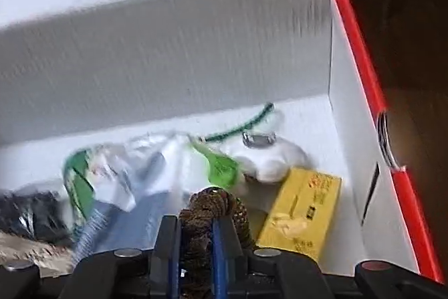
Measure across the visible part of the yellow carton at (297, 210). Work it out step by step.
Real span ≈ 3.2 cm
Edges: (273, 204), (333, 221)
Span in the image = sqrt((333 - 273)^2 + (221 - 204)^2) = 62 px
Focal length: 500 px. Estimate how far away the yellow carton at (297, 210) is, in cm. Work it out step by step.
Distance = focal length * real span / span in the image = 500 * 3.2 / 62 = 25.8 cm
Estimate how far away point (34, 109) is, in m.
0.329
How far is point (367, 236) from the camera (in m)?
0.262
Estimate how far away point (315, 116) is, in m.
0.329
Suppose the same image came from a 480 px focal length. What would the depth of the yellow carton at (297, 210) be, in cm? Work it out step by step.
Distance = focal length * real span / span in the image = 480 * 3.2 / 62 = 24.8 cm
